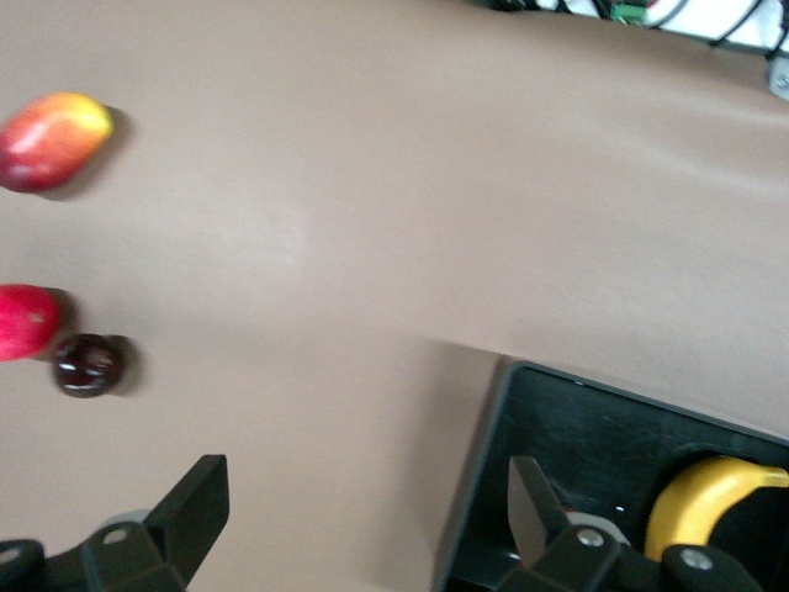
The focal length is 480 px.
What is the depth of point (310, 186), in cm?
45.9
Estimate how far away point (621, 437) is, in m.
0.444
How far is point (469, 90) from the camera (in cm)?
44.5
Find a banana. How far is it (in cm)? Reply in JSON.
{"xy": [688, 508], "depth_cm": 40.9}
